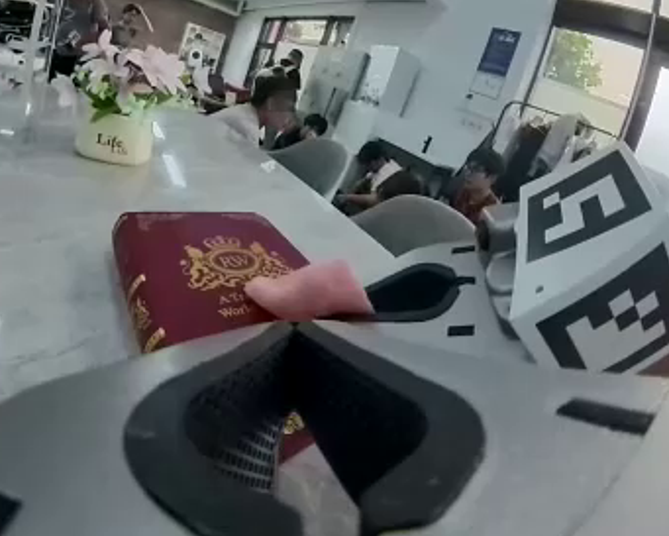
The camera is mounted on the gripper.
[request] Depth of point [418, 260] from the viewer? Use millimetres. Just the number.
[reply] 204
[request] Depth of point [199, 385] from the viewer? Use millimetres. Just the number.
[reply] 69
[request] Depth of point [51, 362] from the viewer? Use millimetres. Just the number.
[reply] 144
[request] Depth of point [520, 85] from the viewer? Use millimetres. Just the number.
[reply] 2135
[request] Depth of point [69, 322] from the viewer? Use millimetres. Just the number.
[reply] 169
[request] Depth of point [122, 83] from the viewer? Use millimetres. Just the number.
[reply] 281
